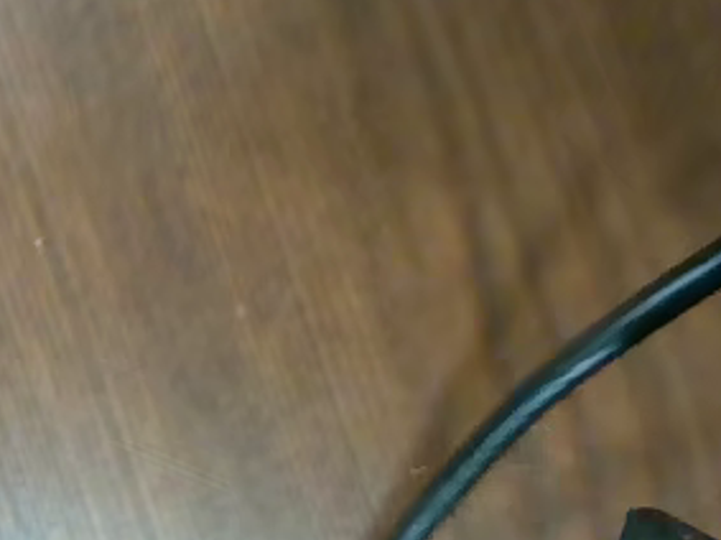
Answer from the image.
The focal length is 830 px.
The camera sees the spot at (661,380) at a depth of 15.3 cm.
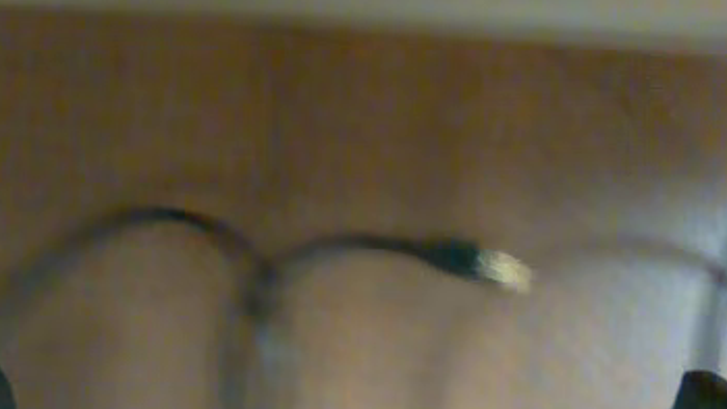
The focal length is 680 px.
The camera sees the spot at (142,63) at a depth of 32.8 cm.
